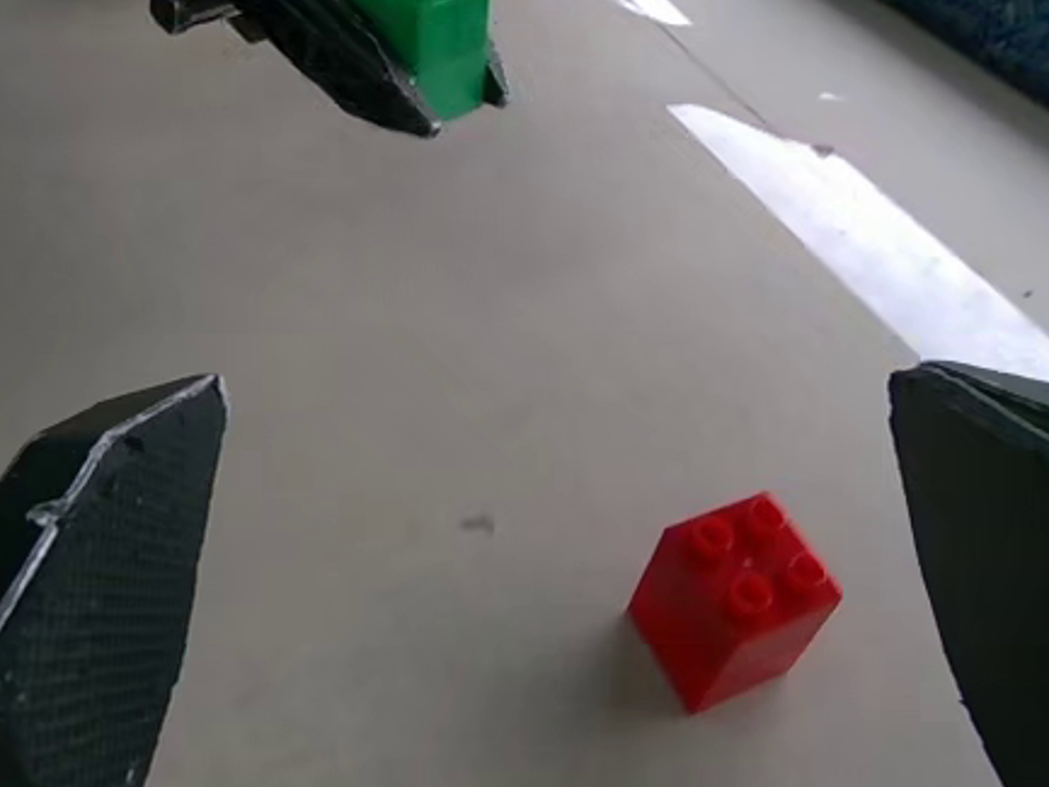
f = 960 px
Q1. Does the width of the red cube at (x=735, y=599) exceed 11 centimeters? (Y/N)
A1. N

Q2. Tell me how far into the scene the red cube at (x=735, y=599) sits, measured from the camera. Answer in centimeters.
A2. 20.8

